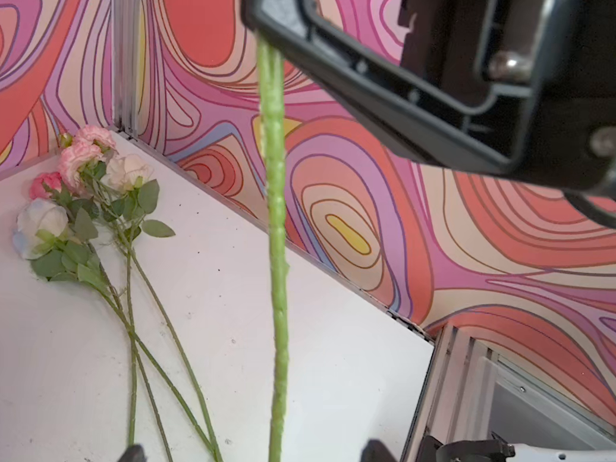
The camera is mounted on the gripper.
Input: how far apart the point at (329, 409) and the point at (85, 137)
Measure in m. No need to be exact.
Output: 0.55
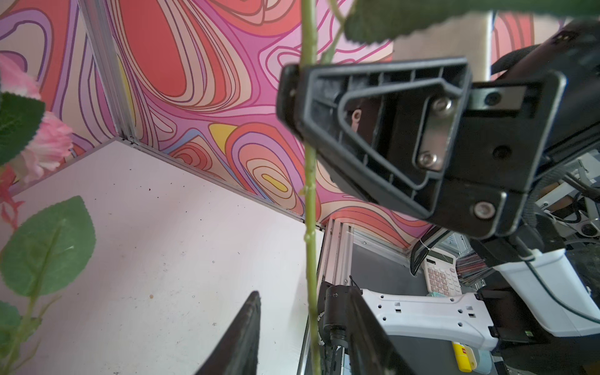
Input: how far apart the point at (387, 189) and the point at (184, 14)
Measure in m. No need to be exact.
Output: 0.59
